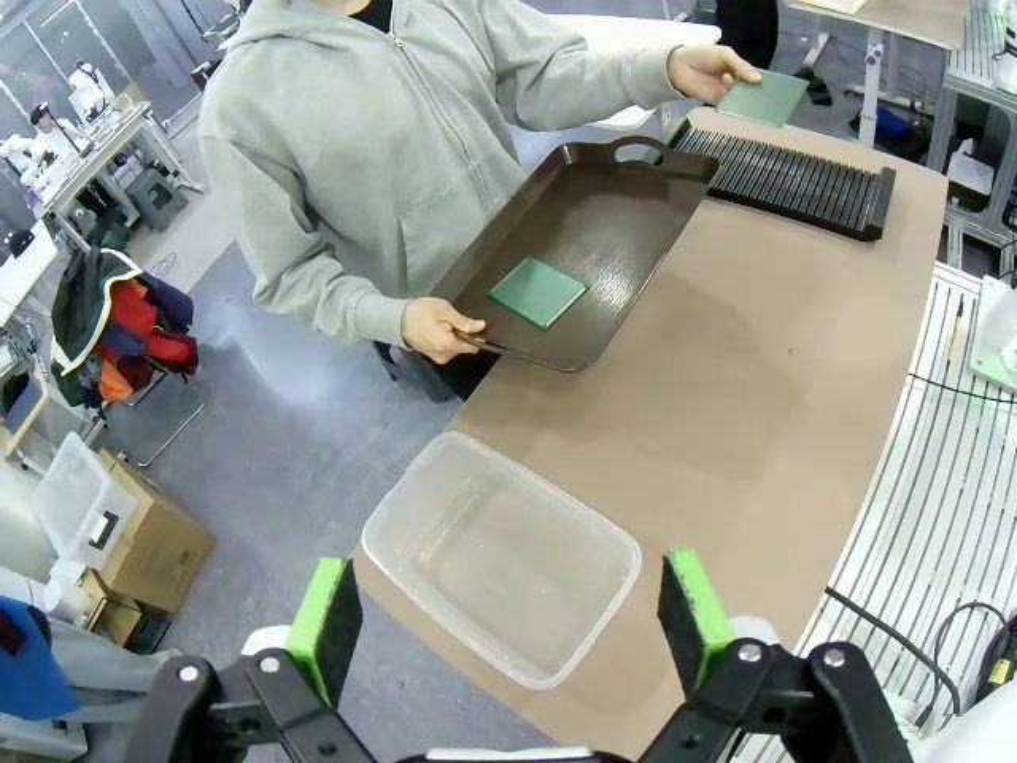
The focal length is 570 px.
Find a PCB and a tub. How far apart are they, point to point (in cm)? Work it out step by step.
PCB: at (541, 291), depth ~ 75.9 cm
Tub: at (501, 557), depth ~ 76.1 cm
Difference across the image ~ 36.4 cm
Depth difference = 76.1 - 75.9 = 0.2 cm
Straight-line distance = sqrt(difference across the image**2 + depth difference**2) = sqrt(36.4**2 + 0.2**2) = 36.4 cm
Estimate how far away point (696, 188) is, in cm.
74.4
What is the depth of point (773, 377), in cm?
77.6
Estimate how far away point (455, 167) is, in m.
0.768
